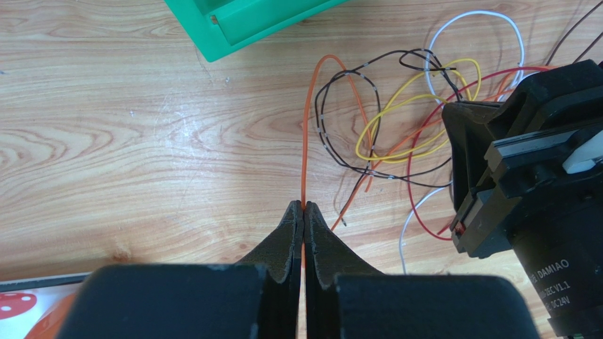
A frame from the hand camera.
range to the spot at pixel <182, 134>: 21 cm
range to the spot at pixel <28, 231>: 21 cm
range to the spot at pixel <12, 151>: 19 cm
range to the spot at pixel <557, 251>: 11 cm
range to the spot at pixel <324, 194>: 25 cm
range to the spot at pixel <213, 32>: 15 cm
